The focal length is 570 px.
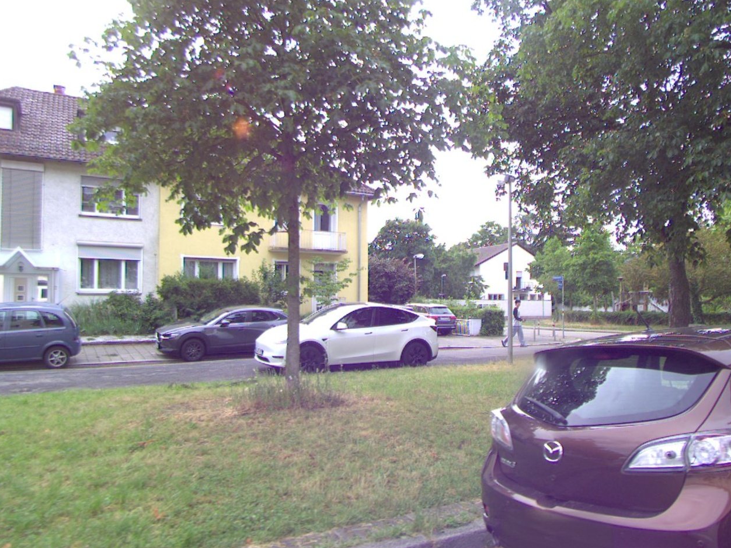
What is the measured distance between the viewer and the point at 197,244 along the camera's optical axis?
989 inches

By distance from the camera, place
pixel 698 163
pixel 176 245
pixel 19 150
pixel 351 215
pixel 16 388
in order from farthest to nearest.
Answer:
pixel 351 215 > pixel 176 245 > pixel 19 150 > pixel 16 388 > pixel 698 163

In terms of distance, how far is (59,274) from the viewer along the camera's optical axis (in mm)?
22718

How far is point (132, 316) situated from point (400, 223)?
37906 mm

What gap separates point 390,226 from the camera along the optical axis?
57.1 meters

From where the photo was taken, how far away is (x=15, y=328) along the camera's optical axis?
1510 cm

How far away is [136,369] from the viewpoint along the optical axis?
13684mm

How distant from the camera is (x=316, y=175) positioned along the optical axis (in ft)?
28.4

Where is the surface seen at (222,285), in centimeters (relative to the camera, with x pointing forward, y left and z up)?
(2138, 529, -39)

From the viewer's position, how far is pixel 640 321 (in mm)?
39228

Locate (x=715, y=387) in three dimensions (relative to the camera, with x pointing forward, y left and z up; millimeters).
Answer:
(2559, -1592, -494)

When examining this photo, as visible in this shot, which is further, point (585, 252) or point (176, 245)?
point (585, 252)

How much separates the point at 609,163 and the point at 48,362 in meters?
15.0

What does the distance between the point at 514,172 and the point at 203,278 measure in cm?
1170

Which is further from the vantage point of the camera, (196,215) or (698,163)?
(698,163)

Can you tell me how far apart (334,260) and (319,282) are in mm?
1253

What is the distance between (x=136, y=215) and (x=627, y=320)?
32.8 meters

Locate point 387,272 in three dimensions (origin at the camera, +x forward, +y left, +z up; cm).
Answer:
(3748, -150, 7)

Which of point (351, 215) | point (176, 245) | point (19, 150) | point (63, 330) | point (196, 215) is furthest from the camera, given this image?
point (351, 215)

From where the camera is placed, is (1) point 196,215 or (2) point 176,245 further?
(2) point 176,245

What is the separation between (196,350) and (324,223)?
1276cm

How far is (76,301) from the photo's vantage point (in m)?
22.9

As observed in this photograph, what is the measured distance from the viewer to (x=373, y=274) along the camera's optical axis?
37.2m
